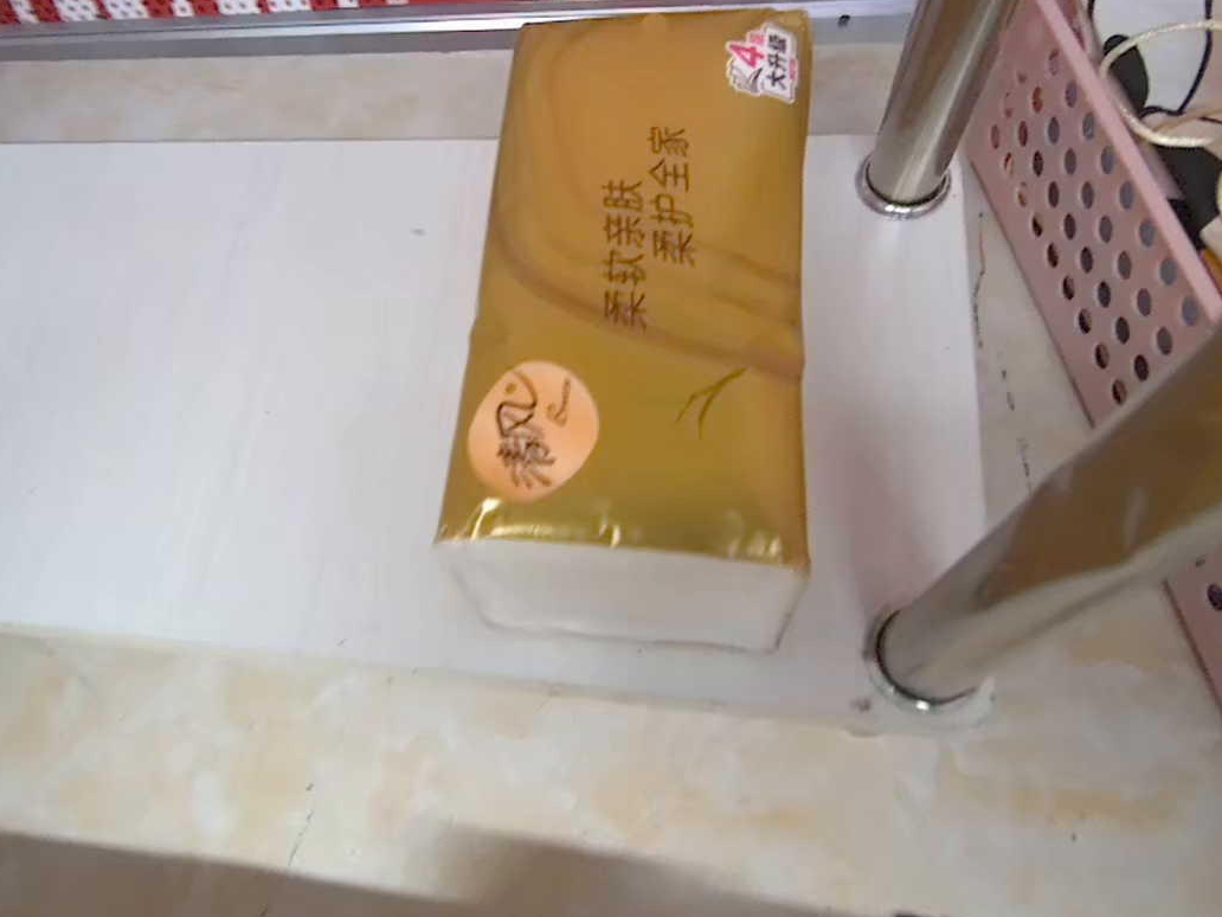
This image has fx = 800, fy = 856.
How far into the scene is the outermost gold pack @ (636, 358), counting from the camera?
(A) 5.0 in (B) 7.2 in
B
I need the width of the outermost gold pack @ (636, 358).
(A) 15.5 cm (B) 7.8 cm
B
